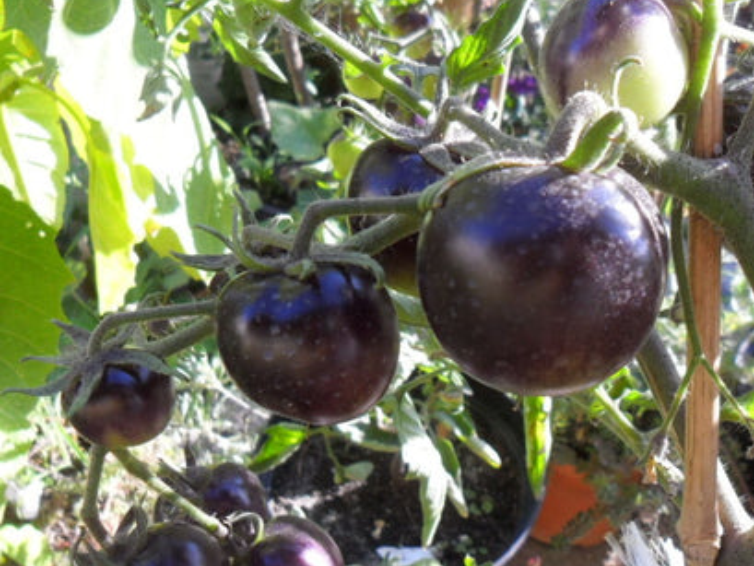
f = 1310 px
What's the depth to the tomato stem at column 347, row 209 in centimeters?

24.8 cm

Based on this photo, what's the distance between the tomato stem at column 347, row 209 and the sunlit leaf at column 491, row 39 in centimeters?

5.5 cm

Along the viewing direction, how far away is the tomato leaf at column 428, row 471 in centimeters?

44.9 cm

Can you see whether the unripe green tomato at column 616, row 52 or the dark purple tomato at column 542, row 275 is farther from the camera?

The unripe green tomato

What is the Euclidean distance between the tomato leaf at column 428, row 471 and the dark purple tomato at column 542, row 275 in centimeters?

23.3 cm

